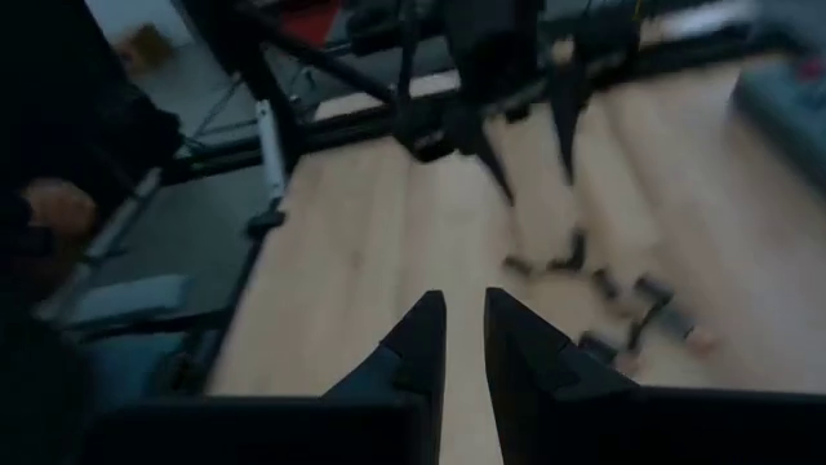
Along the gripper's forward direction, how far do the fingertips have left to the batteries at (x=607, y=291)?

240 mm

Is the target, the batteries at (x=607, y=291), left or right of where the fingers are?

right

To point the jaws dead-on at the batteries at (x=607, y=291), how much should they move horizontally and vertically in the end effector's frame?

161 mm to the right; 125 mm down

